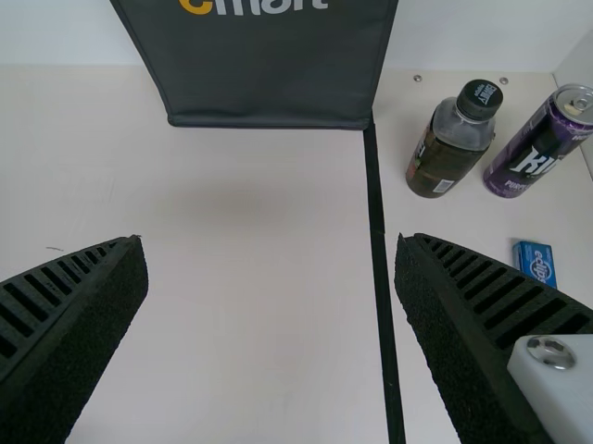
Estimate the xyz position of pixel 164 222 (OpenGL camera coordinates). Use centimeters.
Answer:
(-17.4, -0.1, -47.8)

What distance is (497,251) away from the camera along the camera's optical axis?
0.465 m

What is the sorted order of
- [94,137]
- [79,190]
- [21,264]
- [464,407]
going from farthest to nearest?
[94,137]
[79,190]
[21,264]
[464,407]

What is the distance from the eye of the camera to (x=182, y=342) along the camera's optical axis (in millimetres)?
415

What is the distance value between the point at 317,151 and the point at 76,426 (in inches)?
17.19

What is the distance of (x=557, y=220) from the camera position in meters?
0.483

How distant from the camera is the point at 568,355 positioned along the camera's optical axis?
0.197ft

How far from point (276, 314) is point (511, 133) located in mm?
439

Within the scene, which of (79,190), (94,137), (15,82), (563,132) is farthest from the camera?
(15,82)

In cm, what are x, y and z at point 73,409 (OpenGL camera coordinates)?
(-4.7, -3.9, -7.5)

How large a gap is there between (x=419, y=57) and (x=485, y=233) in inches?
11.76

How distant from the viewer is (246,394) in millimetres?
393

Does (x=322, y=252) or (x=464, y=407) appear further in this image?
(x=322, y=252)

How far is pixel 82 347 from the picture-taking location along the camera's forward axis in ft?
0.255

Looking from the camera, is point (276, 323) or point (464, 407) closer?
point (464, 407)

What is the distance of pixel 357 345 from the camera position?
16.36 inches

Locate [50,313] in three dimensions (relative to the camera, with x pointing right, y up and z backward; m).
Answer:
(-0.052, -0.019, -0.076)

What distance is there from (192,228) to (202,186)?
6.3 cm

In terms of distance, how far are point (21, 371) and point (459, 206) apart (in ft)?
1.658

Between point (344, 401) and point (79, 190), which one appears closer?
point (344, 401)

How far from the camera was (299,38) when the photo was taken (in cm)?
40.8

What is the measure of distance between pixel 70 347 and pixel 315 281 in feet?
1.253

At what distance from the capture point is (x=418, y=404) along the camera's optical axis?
0.390 meters
